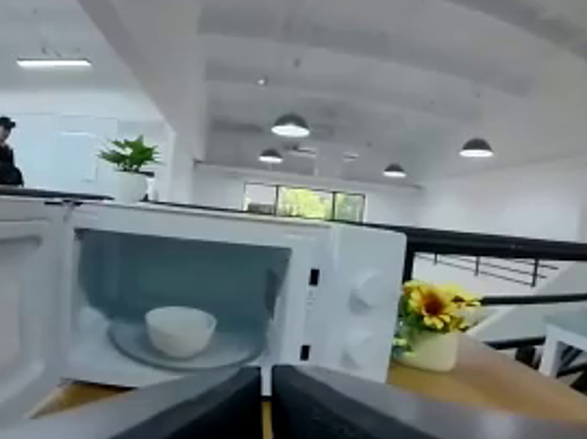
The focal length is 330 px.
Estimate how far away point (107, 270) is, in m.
0.579
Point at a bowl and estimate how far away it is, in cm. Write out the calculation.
Location: (179, 333)
Edge pixels: (148, 332), (211, 332)
Size in the image = 211 - 148 = 63 px
Physical size ~ 8.8 cm
Distance = focal length * physical size / size in the image = 330 * 8.8 / 63 = 46.1 cm
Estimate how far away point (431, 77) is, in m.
4.612
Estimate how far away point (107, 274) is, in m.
0.578
